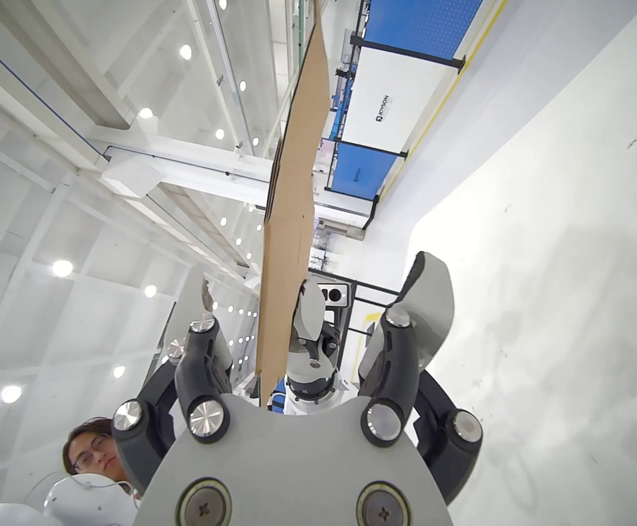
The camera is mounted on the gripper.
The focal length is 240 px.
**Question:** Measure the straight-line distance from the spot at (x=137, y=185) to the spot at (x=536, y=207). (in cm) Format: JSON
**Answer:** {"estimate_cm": 370.7}

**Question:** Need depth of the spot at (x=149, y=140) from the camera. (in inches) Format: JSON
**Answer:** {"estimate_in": 118.3}

